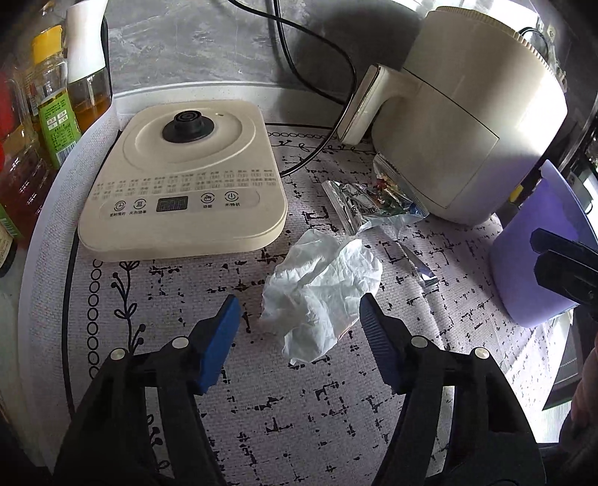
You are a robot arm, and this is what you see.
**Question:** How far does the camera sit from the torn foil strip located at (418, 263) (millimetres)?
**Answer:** It's 197 millimetres away.

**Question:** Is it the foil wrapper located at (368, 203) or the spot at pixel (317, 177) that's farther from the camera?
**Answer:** The spot at pixel (317, 177) is deeper.

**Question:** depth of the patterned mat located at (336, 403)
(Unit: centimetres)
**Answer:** The camera is 12 centimetres from the patterned mat located at (336, 403).

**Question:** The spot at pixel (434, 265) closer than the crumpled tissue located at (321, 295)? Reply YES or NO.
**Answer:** NO

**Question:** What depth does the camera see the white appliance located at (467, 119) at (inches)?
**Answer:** The depth is 6 inches.

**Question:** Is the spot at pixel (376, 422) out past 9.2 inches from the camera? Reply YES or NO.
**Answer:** NO

